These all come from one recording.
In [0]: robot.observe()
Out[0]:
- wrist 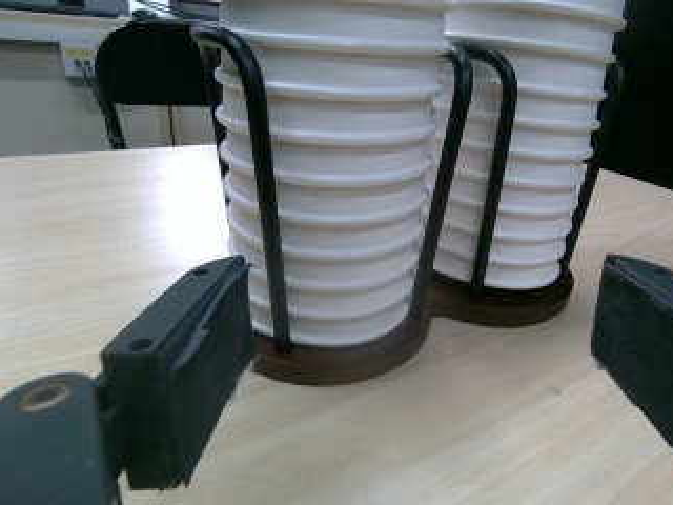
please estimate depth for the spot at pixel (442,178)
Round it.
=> Looks like 19 centimeters.
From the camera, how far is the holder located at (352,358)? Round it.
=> About 19 centimeters.
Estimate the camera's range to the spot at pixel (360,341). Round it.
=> Roughly 20 centimeters from the viewpoint.
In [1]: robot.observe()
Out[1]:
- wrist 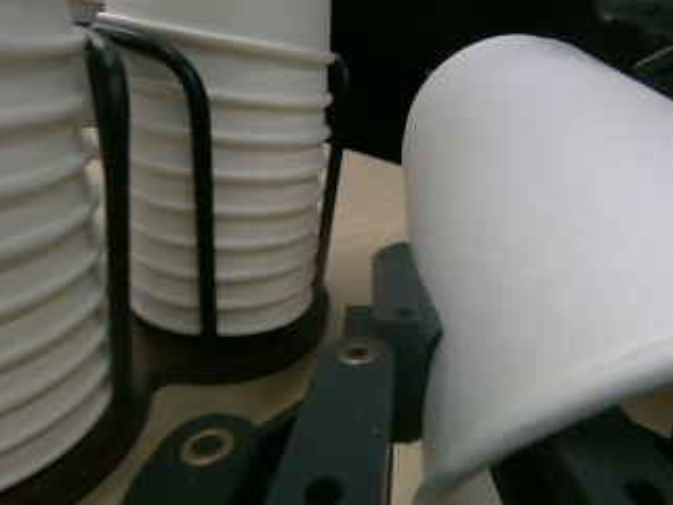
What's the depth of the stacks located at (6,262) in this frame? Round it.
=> Around 12 centimeters.
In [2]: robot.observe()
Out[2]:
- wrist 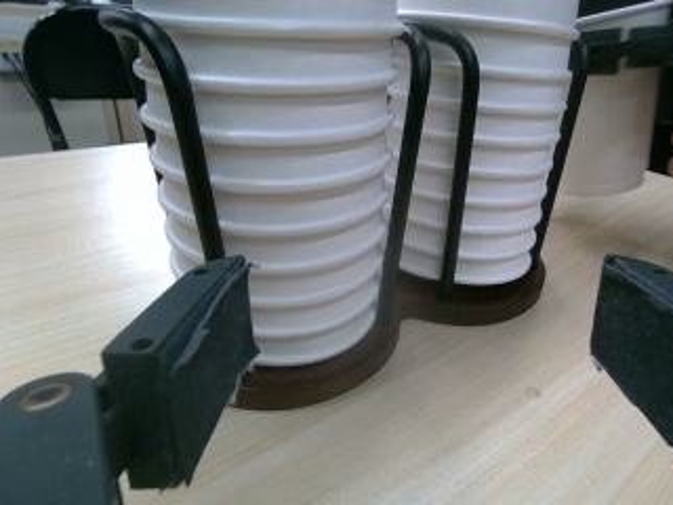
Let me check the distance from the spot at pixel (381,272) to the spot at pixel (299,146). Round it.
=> I get 7 centimeters.
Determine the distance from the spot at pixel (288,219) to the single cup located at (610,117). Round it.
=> About 22 centimeters.
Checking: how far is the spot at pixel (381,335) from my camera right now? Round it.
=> Looks like 20 centimeters.
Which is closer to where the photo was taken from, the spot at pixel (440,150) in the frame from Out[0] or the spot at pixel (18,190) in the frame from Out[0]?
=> The spot at pixel (440,150) in the frame from Out[0], it seems.
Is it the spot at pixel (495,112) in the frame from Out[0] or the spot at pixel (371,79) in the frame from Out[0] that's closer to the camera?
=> The spot at pixel (371,79) in the frame from Out[0], by the look of it.
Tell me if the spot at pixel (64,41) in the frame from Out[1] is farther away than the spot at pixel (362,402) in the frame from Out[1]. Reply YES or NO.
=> YES
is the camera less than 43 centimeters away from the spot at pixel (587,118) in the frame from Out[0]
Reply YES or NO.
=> YES
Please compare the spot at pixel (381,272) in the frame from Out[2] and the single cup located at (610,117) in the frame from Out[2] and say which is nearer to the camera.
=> It looks like the spot at pixel (381,272) in the frame from Out[2] is nearer.
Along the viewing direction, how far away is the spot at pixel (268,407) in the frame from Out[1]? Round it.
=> Around 19 centimeters.
